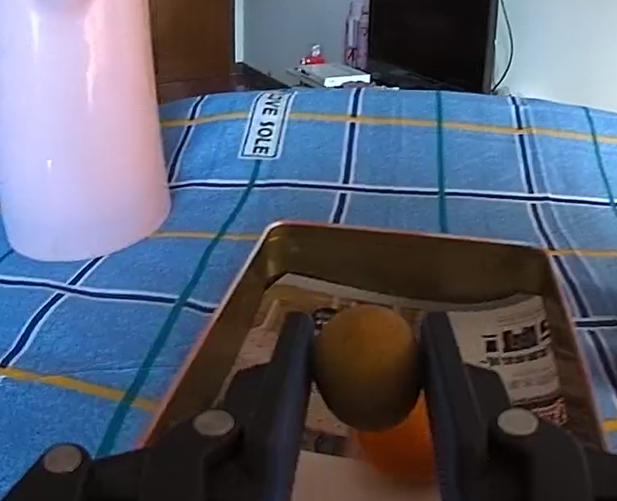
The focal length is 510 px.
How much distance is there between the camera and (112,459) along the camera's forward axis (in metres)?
0.08

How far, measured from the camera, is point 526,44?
59.79 inches

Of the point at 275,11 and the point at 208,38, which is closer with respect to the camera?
the point at 275,11

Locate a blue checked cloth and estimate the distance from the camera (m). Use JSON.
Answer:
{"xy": [463, 165], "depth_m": 0.407}

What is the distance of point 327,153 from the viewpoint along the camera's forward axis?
42.3cm

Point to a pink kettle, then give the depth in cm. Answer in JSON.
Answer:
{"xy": [72, 95], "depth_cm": 27.7}

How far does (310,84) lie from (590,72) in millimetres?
1290

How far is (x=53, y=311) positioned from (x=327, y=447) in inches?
6.84

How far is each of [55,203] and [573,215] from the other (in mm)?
384

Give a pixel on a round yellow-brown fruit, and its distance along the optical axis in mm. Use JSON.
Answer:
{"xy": [366, 364], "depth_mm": 104}

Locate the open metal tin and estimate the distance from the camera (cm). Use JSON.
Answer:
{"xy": [406, 251], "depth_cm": 26.3}

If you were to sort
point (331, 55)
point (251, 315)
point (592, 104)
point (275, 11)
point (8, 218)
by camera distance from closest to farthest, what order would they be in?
1. point (251, 315)
2. point (8, 218)
3. point (592, 104)
4. point (331, 55)
5. point (275, 11)

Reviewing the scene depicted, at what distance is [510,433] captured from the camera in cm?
7.4

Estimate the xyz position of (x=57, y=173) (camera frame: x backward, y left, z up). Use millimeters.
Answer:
(-295, 164, 46)

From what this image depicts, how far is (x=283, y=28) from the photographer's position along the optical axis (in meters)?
3.39

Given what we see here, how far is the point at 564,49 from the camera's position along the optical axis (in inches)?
54.36

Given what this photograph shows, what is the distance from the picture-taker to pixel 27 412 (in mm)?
199

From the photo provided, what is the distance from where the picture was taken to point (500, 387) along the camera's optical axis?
3.55 inches

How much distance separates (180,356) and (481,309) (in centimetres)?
16.1

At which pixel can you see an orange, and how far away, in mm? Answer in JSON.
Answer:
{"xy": [399, 442], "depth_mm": 164}

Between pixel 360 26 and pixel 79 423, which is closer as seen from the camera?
pixel 79 423

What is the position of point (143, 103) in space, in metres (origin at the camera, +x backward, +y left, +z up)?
(-0.327, 0.117, 0.099)
